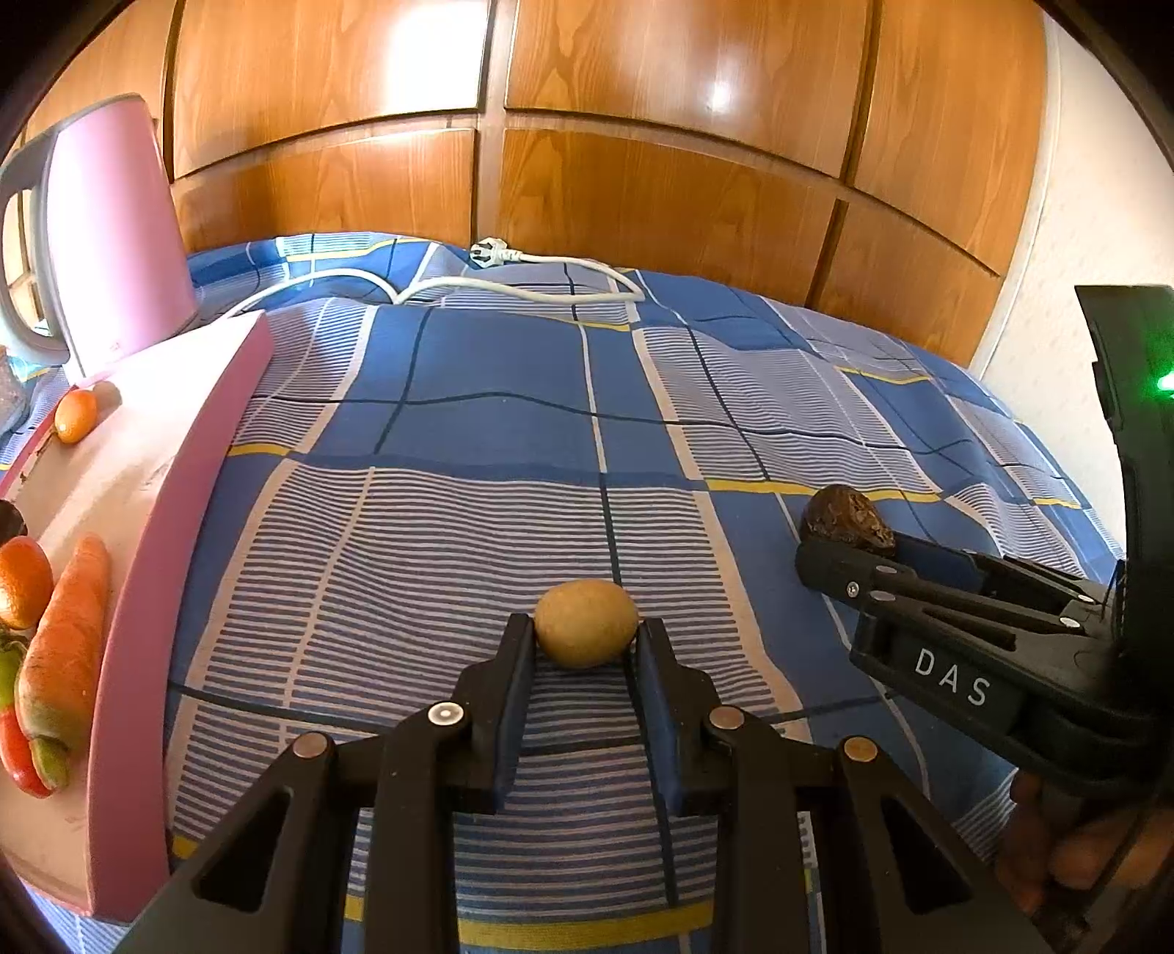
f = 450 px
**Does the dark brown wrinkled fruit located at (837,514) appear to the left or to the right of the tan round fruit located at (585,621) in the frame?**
right

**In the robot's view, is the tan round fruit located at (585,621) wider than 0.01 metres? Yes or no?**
Yes

